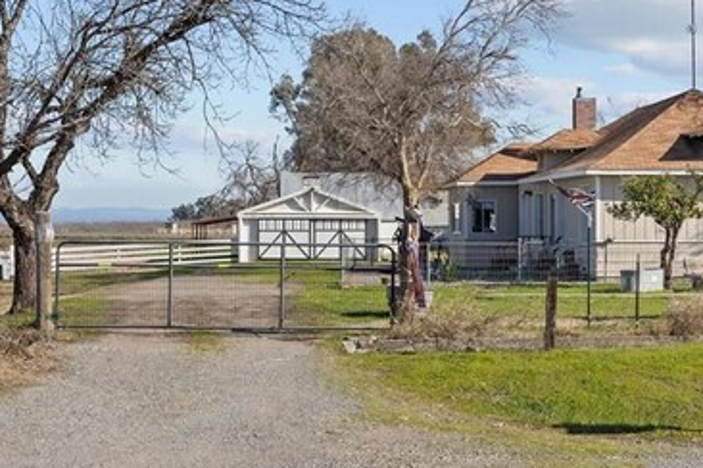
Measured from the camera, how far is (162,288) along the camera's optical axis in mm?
25200

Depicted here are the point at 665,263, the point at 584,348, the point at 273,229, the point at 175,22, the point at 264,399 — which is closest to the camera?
the point at 264,399

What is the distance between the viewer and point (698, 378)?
12801mm

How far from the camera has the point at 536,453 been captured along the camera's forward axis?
31.3ft

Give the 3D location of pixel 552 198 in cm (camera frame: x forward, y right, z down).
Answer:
(3582, 622, -110)

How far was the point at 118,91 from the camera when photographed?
18.3 metres

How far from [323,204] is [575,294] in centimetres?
2746

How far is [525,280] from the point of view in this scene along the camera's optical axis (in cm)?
2641

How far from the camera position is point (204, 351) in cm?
1502

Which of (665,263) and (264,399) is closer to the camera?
(264,399)

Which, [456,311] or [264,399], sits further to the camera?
[456,311]

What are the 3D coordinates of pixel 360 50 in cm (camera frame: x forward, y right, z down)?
(4067, 30, -645)

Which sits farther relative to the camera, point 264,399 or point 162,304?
point 162,304

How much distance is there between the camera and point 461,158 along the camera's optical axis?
4656 centimetres

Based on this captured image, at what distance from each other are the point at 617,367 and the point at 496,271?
12812 millimetres

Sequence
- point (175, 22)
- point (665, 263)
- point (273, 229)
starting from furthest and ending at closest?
point (273, 229), point (665, 263), point (175, 22)

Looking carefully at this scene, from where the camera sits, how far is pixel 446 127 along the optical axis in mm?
40320

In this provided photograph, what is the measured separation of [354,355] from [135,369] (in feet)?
9.04

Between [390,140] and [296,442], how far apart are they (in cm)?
3079

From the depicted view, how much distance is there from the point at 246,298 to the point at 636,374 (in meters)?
10.6

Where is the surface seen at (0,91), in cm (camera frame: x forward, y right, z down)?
(1695, -510, -209)

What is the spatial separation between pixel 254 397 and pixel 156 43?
8.23m

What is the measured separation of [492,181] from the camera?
138 feet
